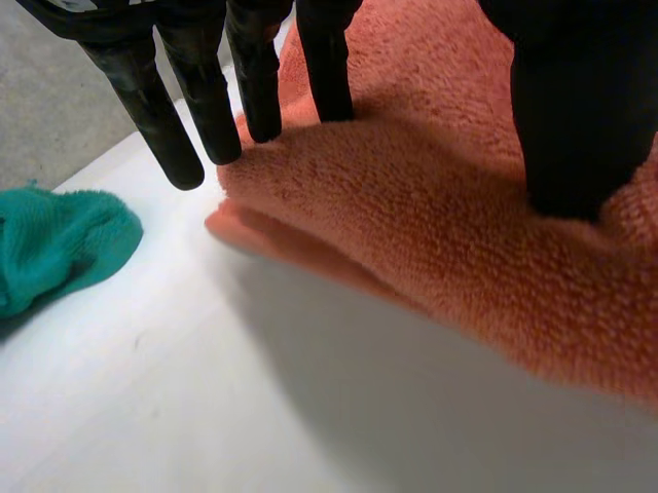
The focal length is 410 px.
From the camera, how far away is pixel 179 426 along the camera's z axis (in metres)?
0.153

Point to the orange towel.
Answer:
[432, 205]

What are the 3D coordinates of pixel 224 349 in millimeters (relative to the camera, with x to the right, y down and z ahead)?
(-45, 43, 171)

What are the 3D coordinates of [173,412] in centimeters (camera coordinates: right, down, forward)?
(-6.2, 6.4, 15.9)

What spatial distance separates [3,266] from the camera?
249 mm

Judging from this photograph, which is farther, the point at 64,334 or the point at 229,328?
the point at 64,334

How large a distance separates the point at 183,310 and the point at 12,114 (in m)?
0.534

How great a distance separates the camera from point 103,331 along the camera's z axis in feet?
0.707

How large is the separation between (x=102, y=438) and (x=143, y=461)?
27 millimetres

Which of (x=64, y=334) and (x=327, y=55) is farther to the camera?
(x=64, y=334)

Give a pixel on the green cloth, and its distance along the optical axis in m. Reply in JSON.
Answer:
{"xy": [51, 247], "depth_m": 0.258}

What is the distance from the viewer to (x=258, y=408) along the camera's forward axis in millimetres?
149

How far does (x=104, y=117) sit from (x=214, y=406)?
585 mm

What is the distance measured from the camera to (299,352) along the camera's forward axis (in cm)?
16.0

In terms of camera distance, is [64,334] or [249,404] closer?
[249,404]

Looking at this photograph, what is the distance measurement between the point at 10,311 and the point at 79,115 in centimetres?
42.7

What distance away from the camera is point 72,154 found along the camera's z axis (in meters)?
0.588

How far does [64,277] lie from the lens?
262 mm

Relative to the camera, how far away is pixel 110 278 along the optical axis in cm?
25.4
